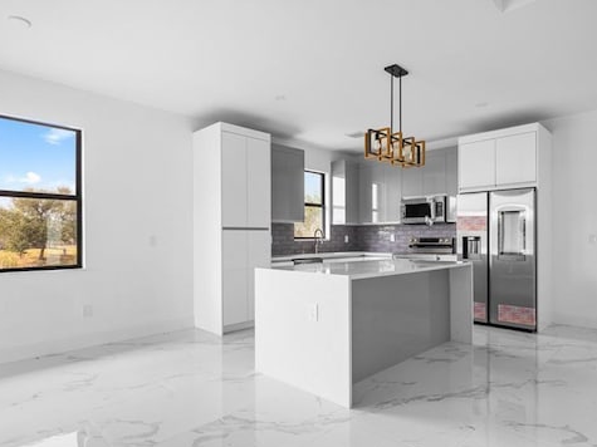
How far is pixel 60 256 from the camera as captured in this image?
13.2 feet

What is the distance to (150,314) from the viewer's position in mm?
4581

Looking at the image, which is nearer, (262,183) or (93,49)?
(93,49)

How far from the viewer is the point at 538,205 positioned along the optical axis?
16.0 feet

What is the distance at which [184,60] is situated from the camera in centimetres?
348

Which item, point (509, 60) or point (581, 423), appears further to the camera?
point (509, 60)

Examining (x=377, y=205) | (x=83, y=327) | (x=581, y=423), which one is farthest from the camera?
(x=377, y=205)

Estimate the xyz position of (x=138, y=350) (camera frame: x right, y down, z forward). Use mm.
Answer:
(-1531, 1224, 3936)

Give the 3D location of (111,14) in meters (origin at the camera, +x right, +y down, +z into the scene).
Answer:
(-1.22, -1.35, 2.73)

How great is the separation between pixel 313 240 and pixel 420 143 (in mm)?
3214

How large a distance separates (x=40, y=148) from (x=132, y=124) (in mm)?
941

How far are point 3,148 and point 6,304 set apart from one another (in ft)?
4.54

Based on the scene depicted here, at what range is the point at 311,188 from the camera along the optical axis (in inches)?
272

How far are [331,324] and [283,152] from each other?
332 cm

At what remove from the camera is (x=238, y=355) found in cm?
379

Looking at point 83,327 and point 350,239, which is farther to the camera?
point 350,239

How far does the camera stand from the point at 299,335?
298 centimetres

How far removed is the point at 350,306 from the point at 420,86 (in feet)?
8.12

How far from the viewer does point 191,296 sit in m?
4.99

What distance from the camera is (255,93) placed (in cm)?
428

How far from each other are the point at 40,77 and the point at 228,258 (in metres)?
2.48

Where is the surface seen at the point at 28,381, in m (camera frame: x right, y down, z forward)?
(-2.05, 1.20, 3.08)

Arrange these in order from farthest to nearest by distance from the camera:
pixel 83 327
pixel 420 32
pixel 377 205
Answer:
pixel 377 205
pixel 83 327
pixel 420 32
